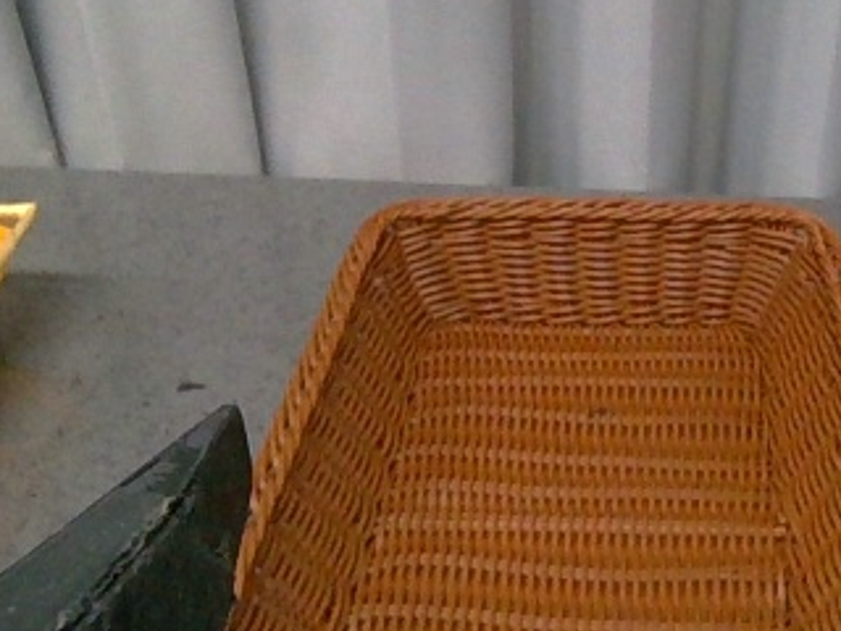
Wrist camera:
L/R offset to the basket at (587, 553) from the tips?
Looks like 0.3 centimeters to the left.
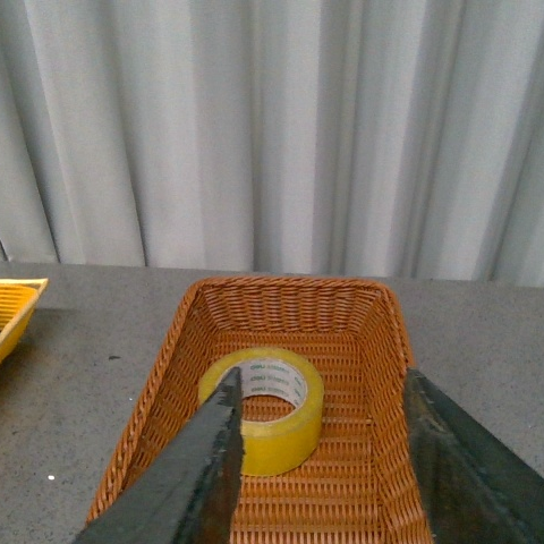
L/R offset to the tape from the tips?
Looks like 0.6 centimeters to the left.
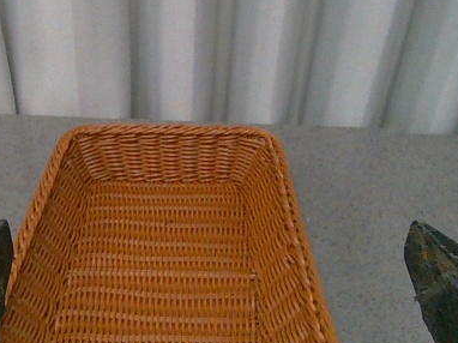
L/R offset to the basket at (163, 287) from the tips?
Looks like 0.6 centimeters to the left.
